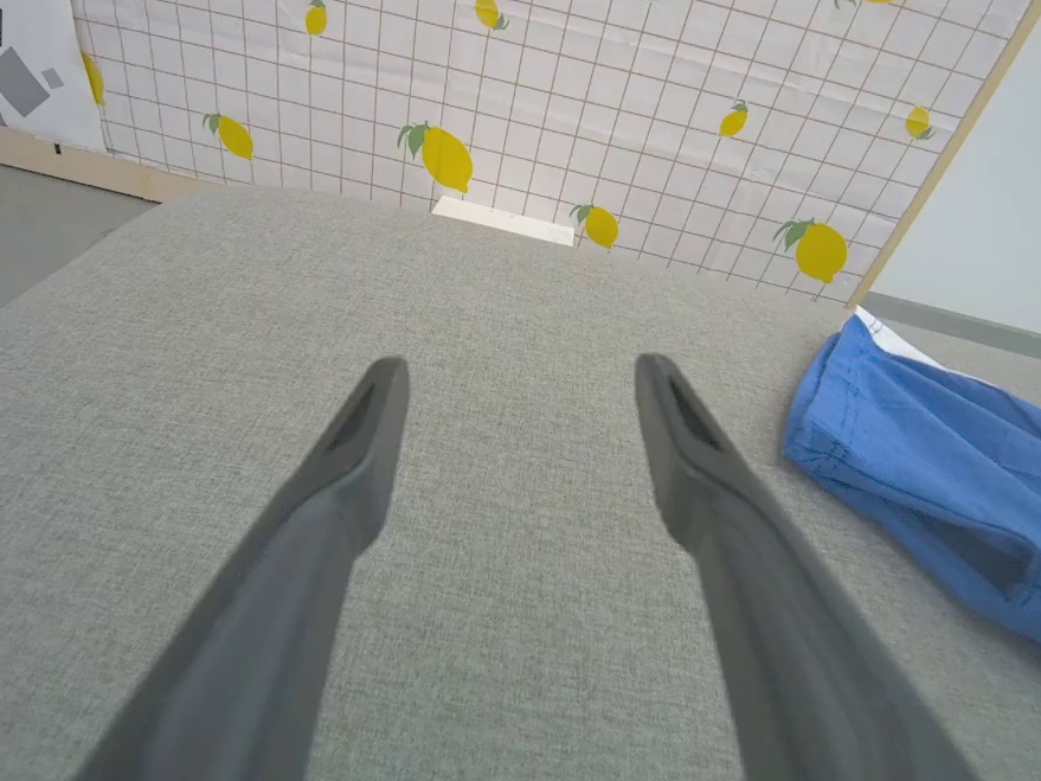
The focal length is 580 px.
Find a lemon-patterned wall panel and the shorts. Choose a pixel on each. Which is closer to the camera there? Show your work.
Lemon-patterned wall panel: pixel (511, 71), depth ≈ 80.8 cm
Shorts: pixel (1021, 520), depth ≈ 21.7 cm
Comparison: 21.7 < 80.8
Closer: shorts
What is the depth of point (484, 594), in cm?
19.4
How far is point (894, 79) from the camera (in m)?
0.742
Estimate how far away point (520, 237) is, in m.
0.410
